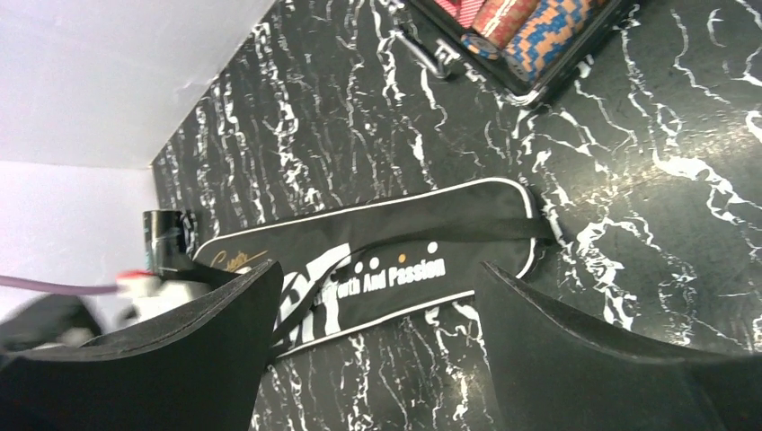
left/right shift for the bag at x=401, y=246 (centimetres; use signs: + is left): -2.1
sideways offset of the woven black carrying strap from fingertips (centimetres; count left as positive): -10.3
